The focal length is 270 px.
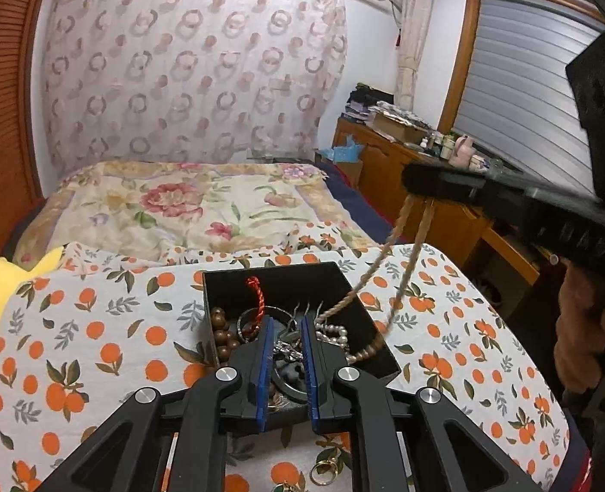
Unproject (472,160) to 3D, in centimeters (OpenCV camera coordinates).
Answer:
(108.4, -55.1, 136.6)

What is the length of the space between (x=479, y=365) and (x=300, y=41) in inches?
84.07

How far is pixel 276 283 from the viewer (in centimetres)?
24.3

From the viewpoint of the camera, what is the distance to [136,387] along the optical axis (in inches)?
6.37

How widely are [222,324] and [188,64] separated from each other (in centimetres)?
190.0

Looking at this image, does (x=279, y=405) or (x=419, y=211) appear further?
(x=419, y=211)

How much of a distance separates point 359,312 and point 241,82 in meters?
1.935

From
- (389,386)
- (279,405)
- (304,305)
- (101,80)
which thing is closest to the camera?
(279,405)

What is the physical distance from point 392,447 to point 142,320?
243mm

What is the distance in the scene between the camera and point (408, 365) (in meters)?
0.244

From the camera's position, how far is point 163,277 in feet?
0.867

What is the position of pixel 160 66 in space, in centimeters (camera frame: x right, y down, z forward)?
(-93.7, -123.1, 129.5)

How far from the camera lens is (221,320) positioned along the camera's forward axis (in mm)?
204

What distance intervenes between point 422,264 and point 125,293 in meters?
0.424

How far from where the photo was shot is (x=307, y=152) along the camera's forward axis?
214.7 centimetres

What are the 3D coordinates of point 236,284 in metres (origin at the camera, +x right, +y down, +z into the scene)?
(-0.058, 0.034, 0.226)

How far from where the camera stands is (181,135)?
5.495 ft

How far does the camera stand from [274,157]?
2.086 metres

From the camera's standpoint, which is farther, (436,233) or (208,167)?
(436,233)

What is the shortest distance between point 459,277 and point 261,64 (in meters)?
1.903

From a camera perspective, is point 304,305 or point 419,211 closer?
point 304,305

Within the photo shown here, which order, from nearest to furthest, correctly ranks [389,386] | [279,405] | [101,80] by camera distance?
[279,405] < [389,386] < [101,80]

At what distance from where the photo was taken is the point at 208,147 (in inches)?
72.14
